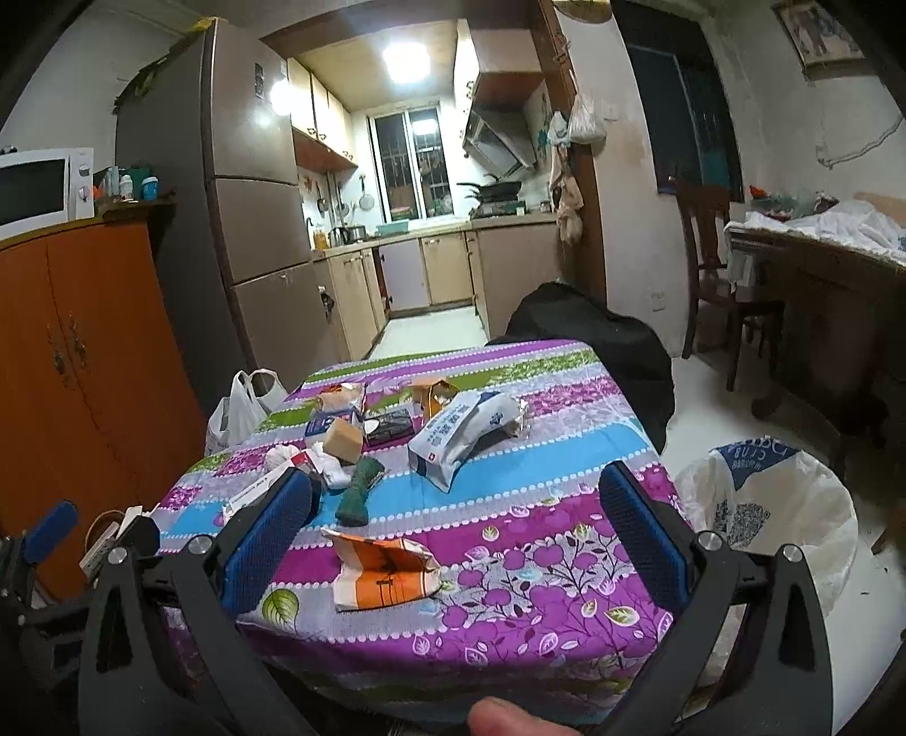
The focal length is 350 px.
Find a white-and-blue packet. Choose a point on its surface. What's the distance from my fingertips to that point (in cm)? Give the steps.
Where the fingertips would meet: at (459, 469), depth: about 12.9 cm
White-and-blue packet: at (458, 433), depth: about 35.1 cm
Ahead = object depth - fingertip depth = 35.1 - 12.9 = 22.2 cm
Right of the fingertips: about 0.2 cm
Down from the fingertips: about 2.5 cm
Distance = sqrt(ahead^2 + right^2 + down^2) = sqrt(22.2^2 + 0.2^2 + 2.5^2) = 22.3 cm
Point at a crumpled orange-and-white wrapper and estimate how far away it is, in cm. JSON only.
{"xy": [385, 574], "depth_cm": 23.2}
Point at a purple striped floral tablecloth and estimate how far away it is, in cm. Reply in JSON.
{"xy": [509, 499], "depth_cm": 29.8}
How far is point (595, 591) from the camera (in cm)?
19.6
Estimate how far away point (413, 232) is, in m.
2.98
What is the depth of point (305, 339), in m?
1.22
